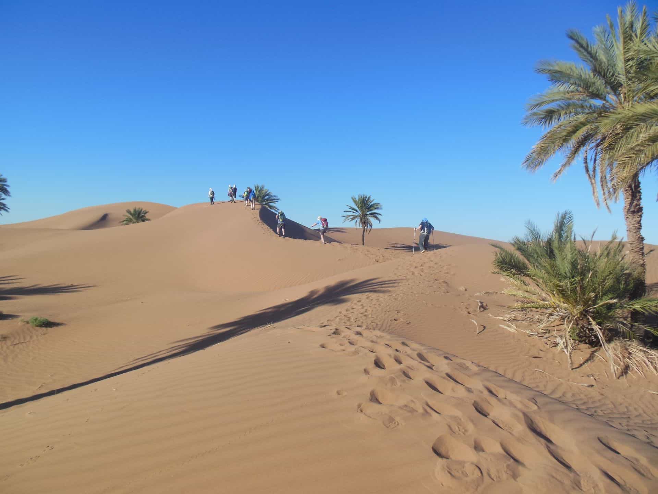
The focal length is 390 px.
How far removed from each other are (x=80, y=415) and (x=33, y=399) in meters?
4.44

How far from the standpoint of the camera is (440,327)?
831 centimetres

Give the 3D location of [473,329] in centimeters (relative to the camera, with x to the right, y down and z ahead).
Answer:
(315, 178, 843)

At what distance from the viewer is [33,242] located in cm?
2494

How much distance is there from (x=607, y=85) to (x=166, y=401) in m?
10.9

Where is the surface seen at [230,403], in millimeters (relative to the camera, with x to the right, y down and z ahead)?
(-953, 1519, 3768)

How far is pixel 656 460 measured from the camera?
3.18 metres

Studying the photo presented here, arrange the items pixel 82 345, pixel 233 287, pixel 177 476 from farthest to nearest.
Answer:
1. pixel 233 287
2. pixel 82 345
3. pixel 177 476

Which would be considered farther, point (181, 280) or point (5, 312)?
point (181, 280)

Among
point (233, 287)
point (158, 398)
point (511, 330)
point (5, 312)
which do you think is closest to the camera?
point (158, 398)

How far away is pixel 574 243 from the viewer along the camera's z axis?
8.02 metres

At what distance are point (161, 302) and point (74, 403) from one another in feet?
35.4

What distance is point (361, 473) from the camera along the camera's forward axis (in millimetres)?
2736

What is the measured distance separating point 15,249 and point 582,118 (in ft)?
94.3

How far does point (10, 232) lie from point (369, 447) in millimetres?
33683

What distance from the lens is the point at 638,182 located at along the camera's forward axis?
8859 mm

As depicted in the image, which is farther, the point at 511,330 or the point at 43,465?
the point at 511,330

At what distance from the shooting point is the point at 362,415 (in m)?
3.47

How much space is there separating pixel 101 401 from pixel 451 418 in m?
3.76

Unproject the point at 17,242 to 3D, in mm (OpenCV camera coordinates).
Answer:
(-20077, -299, 25047)

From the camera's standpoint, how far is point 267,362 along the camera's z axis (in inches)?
194

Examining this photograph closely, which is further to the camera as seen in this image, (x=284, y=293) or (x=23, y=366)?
(x=284, y=293)

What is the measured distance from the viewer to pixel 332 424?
3.34m
